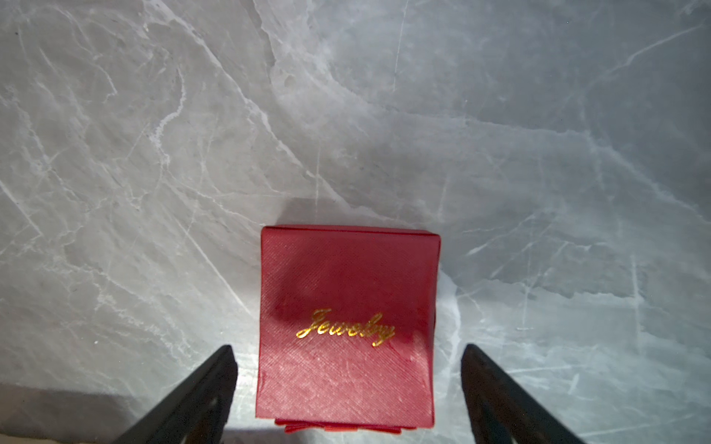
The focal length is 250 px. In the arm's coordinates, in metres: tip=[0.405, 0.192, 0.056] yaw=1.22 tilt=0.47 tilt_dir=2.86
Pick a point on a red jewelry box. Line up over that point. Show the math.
Red jewelry box: at (349, 281)
Spot straight below the gripper: (350, 332)
Gap right in the picture ≈ -0.001 m
Gap up in the picture ≈ 0.022 m
Picture right, in the arm's axes = (cos(yaw), sin(yaw)) = (cos(1.22), sin(1.22)) = (0.344, 0.939)
Picture up, in the arm's axes = (-sin(yaw), cos(yaw)) = (-0.939, 0.344)
Move = gap right * picture right + gap up * picture up = -0.001 * (0.344, 0.939) + 0.022 * (-0.939, 0.344) = (-0.021, 0.007) m
Target = tip + move = (0.405, 0.192) + (-0.021, 0.007) = (0.384, 0.199) m
Distance to move = sqrt((-0.021)^2 + 0.007^2) = 0.022 m
Already lined up (within 0.02 m)? 0.022 >= 0.02, so no
